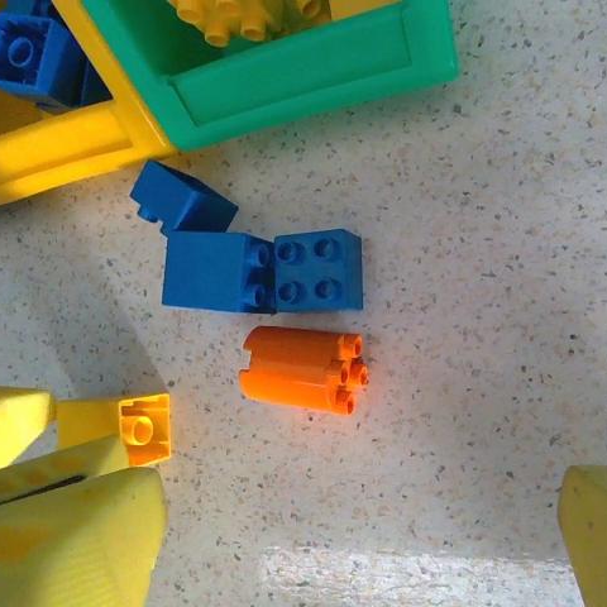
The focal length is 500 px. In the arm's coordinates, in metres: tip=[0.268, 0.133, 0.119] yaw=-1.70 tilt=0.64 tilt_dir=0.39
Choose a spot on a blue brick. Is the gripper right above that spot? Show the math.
Blue brick: at (319, 264)
Spot straight below the gripper: (456, 418)
Error right in the picture ≈ -0.049 m
Error up in the picture ≈ 0.061 m
Picture right, in the arm's axes = (cos(yaw), sin(yaw)) = (cos(-1.70), sin(-1.70)) = (-0.129, -0.992)
Picture up, in the arm's axes = (-sin(yaw), cos(yaw)) = (0.992, -0.129)
Move = error right · picture right + error up · picture up = -0.049 · (-0.129, -0.992) + 0.061 · (0.992, -0.129) = (0.067, 0.041) m
Target = tip + move = (0.268, 0.133) + (0.067, 0.041) = (0.335, 0.174) m
Distance to move = √(0.067² + 0.041²) = 0.079 m
Lined up (within 0.02 m)? 0.079 ≥ 0.02, so no
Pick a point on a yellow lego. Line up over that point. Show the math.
Yellow lego: at (137, 417)
Spot straight below the gripper: (456, 418)
Error right in the picture ≈ -0.140 m
Error up in the picture ≈ -0.003 m
Picture right, in the arm's axes = (cos(yaw), sin(yaw)) = (cos(-1.70), sin(-1.70)) = (-0.129, -0.992)
Picture up, in the arm's axes = (-sin(yaw), cos(yaw)) = (0.992, -0.129)
Move = error right · picture right + error up · picture up = -0.140 · (-0.129, -0.992) + (-0.003) · (0.992, -0.129) = (0.015, 0.139) m
Target = tip + move = (0.268, 0.133) + (0.015, 0.139) = (0.283, 0.272) m
Distance to move = √(0.015² + 0.139²) = 0.140 m
Lined up before the move (within 0.02 m)? 0.140 ≥ 0.02, so no
